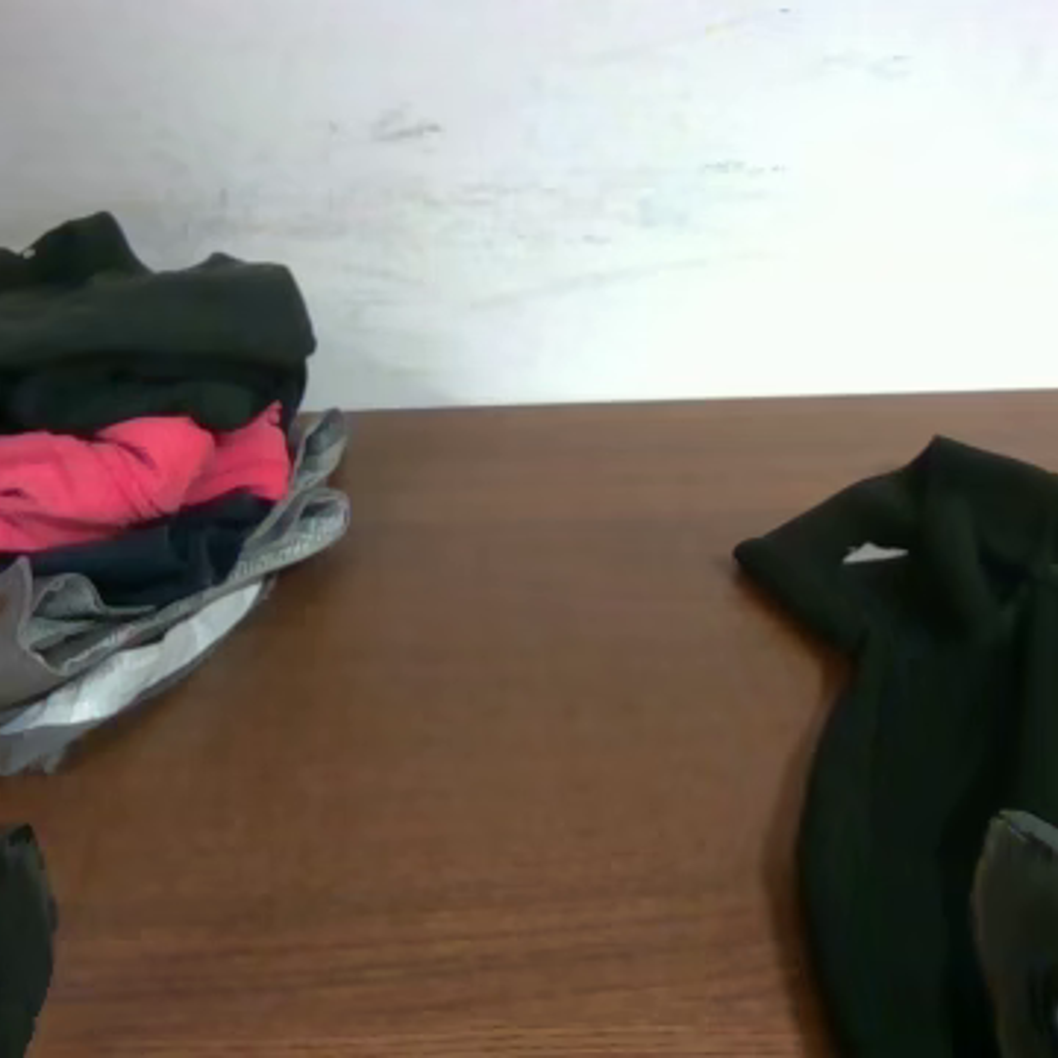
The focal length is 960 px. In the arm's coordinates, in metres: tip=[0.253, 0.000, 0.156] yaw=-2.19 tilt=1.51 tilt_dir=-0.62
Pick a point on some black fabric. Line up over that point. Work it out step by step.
Black fabric: at (63, 342)
Where the gripper would land: below the image
Error right in the image ≈ -0.178 m
Error up in the image ≈ 0.292 m
Image right, in the arm's axes = (cos(yaw), sin(yaw)) = (cos(-2.19), sin(-2.19)) = (-0.580, -0.814)
Image up, in the arm's axes = (-sin(yaw), cos(yaw)) = (0.814, -0.580)
Move = error right × image right + error up × image up = -0.178 × (-0.580, -0.814) + 0.292 × (0.814, -0.580) = (0.341, -0.024) m
Target = tip + move = (0.253, 0.000) + (0.341, -0.024) = (0.594, -0.024) m
Length of the move = √(0.341² + (-0.024)²) = 0.342 m
Lined up already (within 0.02 m)? 0.342 ≥ 0.02, so no
